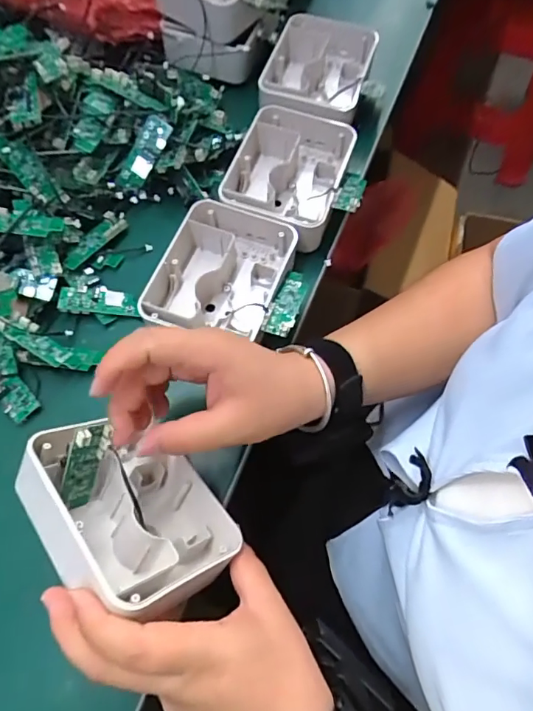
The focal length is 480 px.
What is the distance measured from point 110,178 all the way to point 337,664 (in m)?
0.44

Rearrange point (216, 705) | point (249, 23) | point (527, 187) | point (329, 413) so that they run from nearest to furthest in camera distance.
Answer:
1. point (216, 705)
2. point (329, 413)
3. point (249, 23)
4. point (527, 187)

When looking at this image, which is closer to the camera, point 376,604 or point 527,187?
point 376,604

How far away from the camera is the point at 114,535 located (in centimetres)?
31.3

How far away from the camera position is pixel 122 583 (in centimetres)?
30.2

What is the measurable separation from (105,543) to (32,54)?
0.40m

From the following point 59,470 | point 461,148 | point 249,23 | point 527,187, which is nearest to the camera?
point 59,470

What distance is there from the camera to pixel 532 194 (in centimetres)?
137.9

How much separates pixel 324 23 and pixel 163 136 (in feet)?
0.79

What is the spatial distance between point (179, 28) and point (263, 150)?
0.16m

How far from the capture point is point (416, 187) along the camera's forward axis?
955mm

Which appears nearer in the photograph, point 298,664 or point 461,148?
point 298,664

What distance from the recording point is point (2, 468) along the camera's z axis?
39.9 cm

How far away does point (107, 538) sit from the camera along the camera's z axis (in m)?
0.32

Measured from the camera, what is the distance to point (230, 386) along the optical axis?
0.963 feet

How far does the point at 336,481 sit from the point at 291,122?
0.38m

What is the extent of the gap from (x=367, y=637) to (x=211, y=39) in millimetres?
591

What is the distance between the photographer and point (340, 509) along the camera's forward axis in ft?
1.79

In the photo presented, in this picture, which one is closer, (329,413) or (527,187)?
(329,413)

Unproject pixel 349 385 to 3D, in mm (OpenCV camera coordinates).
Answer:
(57, 21, 336)

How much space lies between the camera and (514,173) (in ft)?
4.29

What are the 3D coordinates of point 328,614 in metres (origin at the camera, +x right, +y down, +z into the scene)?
(0.065, 0.274, 0.509)

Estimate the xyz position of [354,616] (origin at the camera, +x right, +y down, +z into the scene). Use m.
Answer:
(0.079, 0.233, 0.429)
